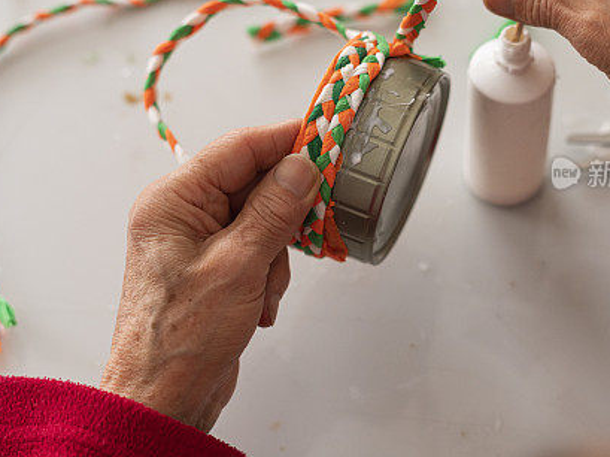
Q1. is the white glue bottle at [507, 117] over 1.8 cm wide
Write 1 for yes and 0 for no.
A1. 1

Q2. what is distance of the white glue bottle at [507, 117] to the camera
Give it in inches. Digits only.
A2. 32.5

